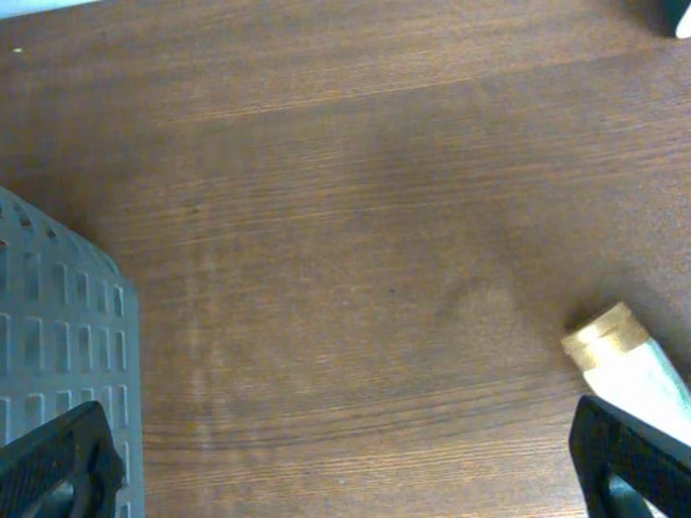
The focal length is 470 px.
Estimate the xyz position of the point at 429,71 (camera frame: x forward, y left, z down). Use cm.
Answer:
(39.7, -7.2, -16.0)

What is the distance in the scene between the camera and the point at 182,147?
1.337 ft

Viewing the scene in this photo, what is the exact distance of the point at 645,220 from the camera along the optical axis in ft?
1.15

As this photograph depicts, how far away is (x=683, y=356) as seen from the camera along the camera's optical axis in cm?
32.6

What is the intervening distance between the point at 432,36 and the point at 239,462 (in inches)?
15.00

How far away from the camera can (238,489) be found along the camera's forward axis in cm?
33.9

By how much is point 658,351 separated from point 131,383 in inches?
14.34

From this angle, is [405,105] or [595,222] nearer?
[595,222]

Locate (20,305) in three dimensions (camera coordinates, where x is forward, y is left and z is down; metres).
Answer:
(0.223, 0.157, 0.023)

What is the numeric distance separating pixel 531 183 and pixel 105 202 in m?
0.36

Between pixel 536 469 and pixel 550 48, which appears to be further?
pixel 550 48

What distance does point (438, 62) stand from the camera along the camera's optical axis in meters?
0.40

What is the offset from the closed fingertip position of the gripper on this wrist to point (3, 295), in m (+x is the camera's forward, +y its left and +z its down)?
(0.116, 0.155, -0.017)

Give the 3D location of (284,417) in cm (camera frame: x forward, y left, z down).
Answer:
(34.7, 4.5, 11.8)

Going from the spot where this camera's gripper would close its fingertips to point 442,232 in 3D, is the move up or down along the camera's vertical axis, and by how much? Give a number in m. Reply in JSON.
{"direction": "up", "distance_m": 0.055}

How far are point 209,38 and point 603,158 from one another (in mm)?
357

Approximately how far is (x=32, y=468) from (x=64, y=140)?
430 mm

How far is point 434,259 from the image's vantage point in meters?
0.36

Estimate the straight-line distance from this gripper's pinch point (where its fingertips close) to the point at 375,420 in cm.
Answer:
25.9

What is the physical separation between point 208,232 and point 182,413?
0.14 m

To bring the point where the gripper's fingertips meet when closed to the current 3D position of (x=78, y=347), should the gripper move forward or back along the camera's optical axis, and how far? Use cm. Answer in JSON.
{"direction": "forward", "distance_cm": 17.4}

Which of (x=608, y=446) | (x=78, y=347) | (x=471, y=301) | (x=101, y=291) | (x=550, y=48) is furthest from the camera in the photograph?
(x=550, y=48)

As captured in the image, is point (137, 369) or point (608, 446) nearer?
point (608, 446)

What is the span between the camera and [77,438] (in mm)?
85

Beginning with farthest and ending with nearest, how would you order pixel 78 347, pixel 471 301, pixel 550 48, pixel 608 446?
pixel 550 48
pixel 471 301
pixel 78 347
pixel 608 446

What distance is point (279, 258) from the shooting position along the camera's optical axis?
1.230 feet

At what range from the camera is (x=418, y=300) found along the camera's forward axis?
356 millimetres
